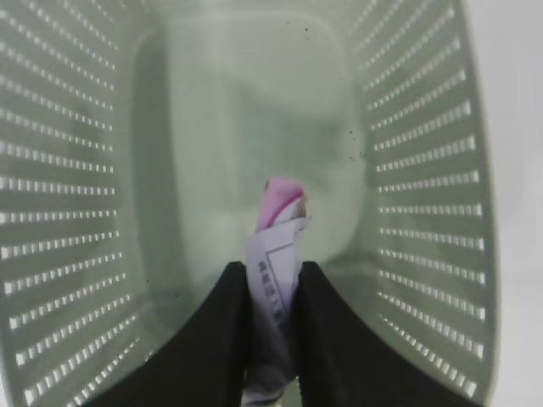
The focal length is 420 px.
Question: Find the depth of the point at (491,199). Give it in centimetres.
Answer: 13.2 cm.

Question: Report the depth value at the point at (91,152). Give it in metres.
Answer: 0.195 m.

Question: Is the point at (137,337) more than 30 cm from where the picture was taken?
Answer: No.

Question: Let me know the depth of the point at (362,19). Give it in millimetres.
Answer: 204 mm.

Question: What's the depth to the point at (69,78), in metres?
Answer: 0.180 m.

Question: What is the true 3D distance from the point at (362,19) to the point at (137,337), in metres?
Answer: 0.187 m.

